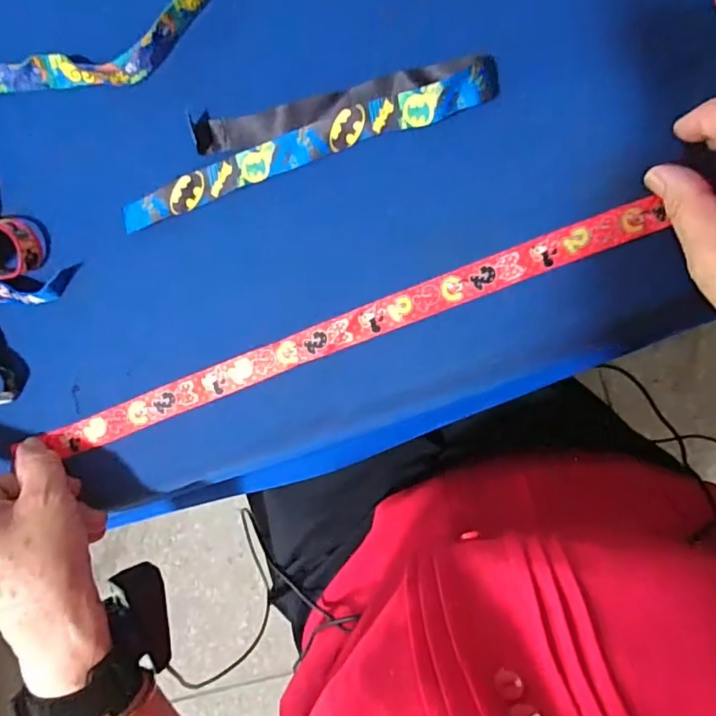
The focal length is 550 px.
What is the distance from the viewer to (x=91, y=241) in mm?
365

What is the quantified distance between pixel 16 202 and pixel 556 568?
391 mm

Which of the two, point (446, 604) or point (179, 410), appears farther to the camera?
point (179, 410)

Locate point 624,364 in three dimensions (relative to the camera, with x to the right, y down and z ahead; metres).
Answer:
(0.520, 0.012, 1.078)

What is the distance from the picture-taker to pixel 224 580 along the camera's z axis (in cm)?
116.9

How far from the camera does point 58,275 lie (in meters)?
0.36

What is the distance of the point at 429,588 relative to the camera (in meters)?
0.28

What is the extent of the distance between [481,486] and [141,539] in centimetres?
96.9

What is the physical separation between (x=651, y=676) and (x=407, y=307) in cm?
21.7

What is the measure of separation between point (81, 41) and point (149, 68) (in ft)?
0.21

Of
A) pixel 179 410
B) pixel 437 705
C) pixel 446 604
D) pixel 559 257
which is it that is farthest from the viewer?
pixel 179 410

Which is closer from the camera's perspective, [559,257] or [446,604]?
[446,604]

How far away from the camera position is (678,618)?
8.43 inches

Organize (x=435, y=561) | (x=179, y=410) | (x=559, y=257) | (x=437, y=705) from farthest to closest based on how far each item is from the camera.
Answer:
(x=179, y=410) → (x=559, y=257) → (x=435, y=561) → (x=437, y=705)

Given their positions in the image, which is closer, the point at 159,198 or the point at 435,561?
the point at 435,561

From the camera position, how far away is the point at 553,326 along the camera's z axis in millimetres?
354

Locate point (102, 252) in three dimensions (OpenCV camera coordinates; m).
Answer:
(-0.167, -0.069, 0.365)

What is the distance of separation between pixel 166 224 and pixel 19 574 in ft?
0.71

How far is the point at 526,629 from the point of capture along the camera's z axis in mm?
241

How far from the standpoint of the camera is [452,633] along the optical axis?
245 millimetres

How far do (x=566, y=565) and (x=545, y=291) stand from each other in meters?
0.16

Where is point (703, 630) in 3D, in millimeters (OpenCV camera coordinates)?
(130, 103, 207)

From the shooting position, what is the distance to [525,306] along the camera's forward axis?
33.9 centimetres
